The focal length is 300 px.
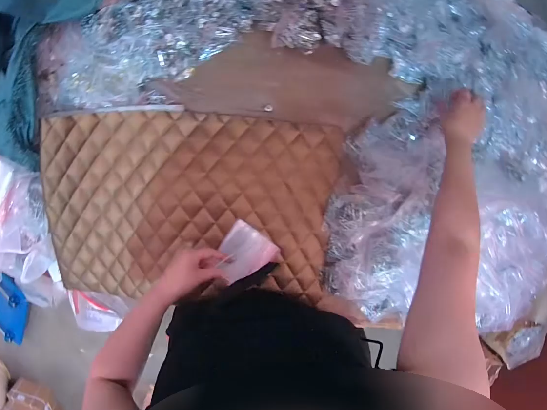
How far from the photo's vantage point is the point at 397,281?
1.884 ft

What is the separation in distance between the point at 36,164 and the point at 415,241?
0.77 m

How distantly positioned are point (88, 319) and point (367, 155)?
104.6 centimetres

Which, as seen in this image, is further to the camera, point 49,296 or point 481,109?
point 49,296

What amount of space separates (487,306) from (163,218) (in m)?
0.83

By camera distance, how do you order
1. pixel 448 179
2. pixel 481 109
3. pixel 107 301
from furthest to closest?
pixel 107 301 > pixel 481 109 > pixel 448 179

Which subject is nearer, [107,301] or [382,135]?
[382,135]

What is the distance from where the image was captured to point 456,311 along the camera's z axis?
0.909 ft

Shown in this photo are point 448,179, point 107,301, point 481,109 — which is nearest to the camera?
point 448,179

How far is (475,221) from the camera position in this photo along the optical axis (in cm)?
35.9

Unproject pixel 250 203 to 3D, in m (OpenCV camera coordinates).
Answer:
(-0.046, -0.004, 0.607)

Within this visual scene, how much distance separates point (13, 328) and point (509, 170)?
244.4 cm

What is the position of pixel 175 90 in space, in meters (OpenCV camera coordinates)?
(-0.202, -0.240, 0.568)

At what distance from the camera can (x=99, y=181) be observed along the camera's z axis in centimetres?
54.9

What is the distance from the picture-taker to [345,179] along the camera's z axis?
610mm

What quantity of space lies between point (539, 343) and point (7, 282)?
2.84 meters

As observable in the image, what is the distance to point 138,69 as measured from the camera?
1.723ft

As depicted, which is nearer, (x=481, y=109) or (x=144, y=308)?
(x=144, y=308)

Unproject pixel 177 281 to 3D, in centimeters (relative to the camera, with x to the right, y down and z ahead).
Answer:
(-15.7, 12.2, 46.0)

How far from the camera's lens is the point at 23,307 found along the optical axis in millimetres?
1269

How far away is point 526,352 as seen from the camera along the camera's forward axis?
3.076 feet

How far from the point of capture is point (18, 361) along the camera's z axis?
4.259ft

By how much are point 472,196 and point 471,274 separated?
13.8 cm
